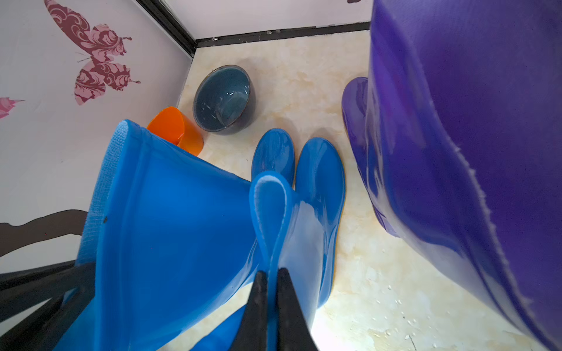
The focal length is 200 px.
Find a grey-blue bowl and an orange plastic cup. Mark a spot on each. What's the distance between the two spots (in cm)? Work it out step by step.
Grey-blue bowl: pixel (225, 95), depth ≈ 45.6 cm
Orange plastic cup: pixel (170, 125), depth ≈ 47.6 cm
Offset in the image plane ≈ 14.9 cm
Depth offset = 47.6 - 45.6 = 2.0 cm
Total distance = sqrt(offset in the image plane^2 + depth offset^2) = sqrt(14.9^2 + 2.0^2) = 15.0 cm
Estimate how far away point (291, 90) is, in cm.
42.1
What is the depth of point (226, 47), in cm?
52.6
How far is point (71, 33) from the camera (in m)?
0.39
